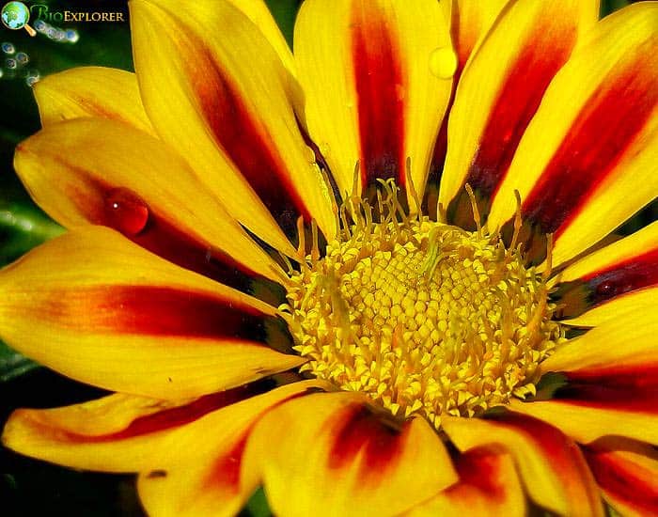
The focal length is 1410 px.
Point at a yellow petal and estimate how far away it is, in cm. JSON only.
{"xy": [134, 195], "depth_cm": 12.3}
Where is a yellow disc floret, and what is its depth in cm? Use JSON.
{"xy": [421, 315], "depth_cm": 12.9}
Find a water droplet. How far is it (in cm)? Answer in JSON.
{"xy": [126, 211], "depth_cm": 12.2}
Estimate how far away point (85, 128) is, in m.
0.120
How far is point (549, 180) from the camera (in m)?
0.135
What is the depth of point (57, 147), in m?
0.119
